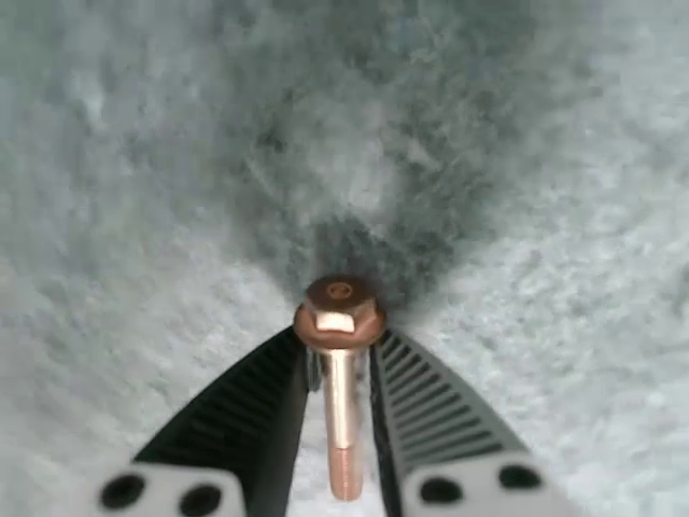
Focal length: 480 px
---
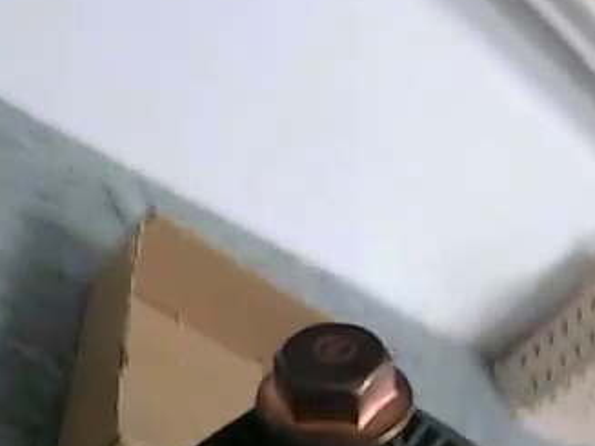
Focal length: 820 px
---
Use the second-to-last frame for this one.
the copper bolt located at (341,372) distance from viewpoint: 0.112 m.
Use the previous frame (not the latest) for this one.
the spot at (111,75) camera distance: 0.093 m.
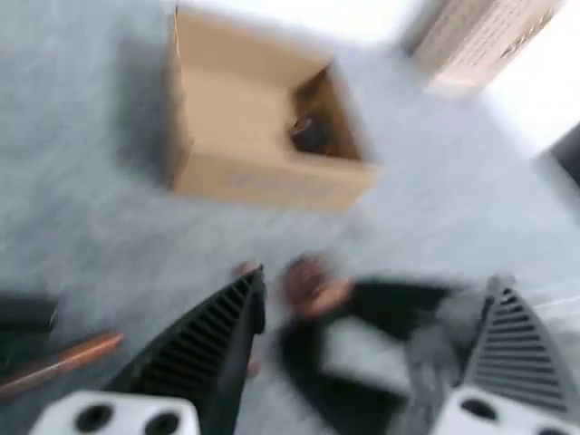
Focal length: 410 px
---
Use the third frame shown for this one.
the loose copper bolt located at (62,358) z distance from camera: 0.202 m.
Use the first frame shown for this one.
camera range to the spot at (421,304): 0.114 m.
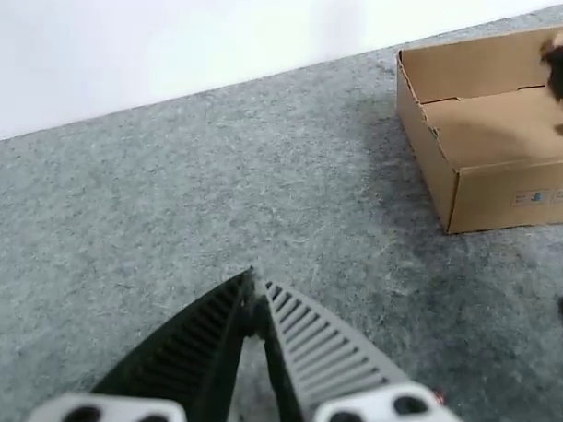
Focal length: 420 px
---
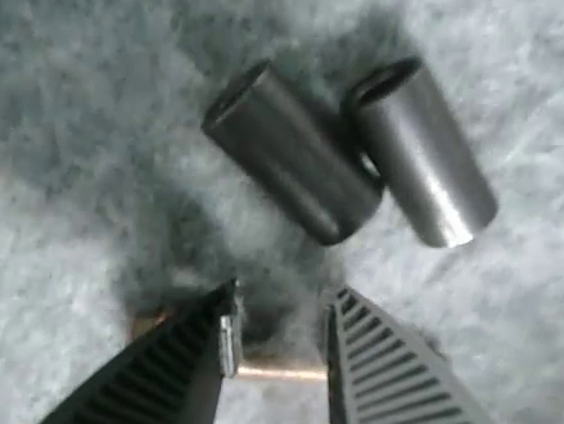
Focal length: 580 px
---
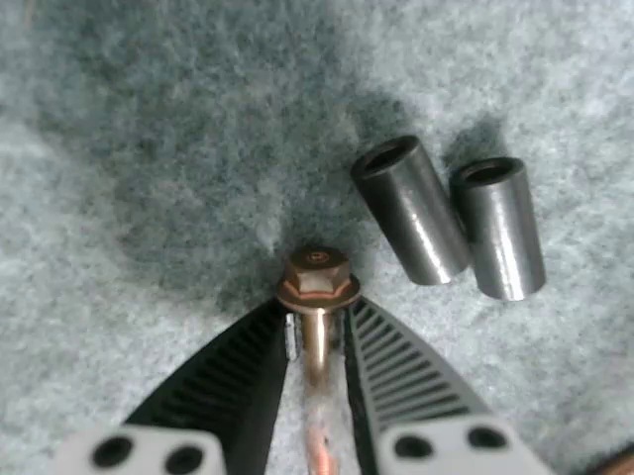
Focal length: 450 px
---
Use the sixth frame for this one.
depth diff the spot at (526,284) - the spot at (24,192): 0.024 m.
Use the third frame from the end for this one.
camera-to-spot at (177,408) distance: 0.074 m.
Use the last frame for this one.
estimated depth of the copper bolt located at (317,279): 0.106 m.
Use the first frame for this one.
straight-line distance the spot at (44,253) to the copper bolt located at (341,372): 0.077 m.
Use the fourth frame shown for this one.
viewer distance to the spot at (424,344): 0.213 m.
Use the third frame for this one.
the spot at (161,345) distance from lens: 0.092 m.
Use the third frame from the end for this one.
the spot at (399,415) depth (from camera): 0.075 m.
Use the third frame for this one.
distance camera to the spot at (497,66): 0.659 m.
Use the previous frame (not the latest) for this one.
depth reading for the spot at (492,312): 0.144 m.
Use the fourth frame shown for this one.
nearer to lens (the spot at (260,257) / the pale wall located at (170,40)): The spot at (260,257).
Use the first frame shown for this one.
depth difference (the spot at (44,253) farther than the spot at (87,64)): 0.025 m.
